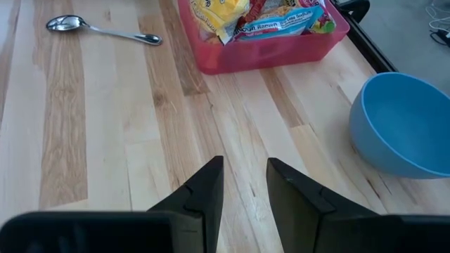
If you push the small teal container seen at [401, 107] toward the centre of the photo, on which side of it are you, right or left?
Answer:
right
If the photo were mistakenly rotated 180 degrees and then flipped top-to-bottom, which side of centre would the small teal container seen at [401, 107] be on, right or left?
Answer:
left
